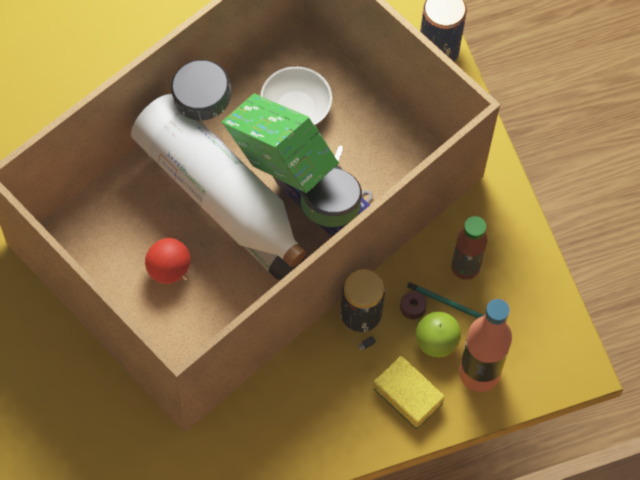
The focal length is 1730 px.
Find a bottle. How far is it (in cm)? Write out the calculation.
Position in the image: (486, 348)
Opposite edges: (467, 339), (508, 350)
Size in pixels = √((508 − 467)² + (350 − 339)²) = 42 px
Actual size ≈ 5.7 cm
Depth = focal length × actual size ÷ size in pixels = 1730 × 5.7 ÷ 42 = 234.8 cm
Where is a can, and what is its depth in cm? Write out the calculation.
Position in the image: (333, 199)
Opposite edges: (309, 218), (359, 183)
Size in pixels = √((359 − 309)² + (218 − 183)²) = 61 px
Actual size ≈ 8.7 cm
Depth = focal length × actual size ÷ size in pixels = 1730 × 8.7 ÷ 61 = 246.7 cm
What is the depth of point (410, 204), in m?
2.45
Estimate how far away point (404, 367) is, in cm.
245.9
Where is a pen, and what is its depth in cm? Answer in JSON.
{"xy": [445, 300], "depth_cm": 252.8}
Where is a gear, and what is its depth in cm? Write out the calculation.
Position in the image: (415, 300)
Opposite edges: (413, 291), (413, 319)
Size in pixels = 319 − 291 = 28 px
Actual size ≈ 4.2 cm
Depth = focal length × actual size ÷ size in pixels = 1730 × 4.2 ÷ 28 = 259.5 cm
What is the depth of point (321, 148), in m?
2.39
